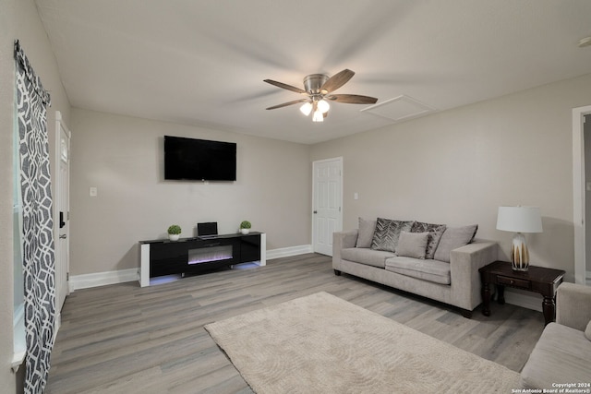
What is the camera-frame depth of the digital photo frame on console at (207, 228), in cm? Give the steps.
Edge pixels: (196, 230), (218, 228)
Actual size across the line of sight ≈ 36.7 cm
Size in the image = √((218 − 196)² + (230 − 228)²) = 22 px
Focal length ≈ 260 px
Distance from the camera = focal length × actual size / size in the image = 260 × 36.7 / 22 = 433.7 cm
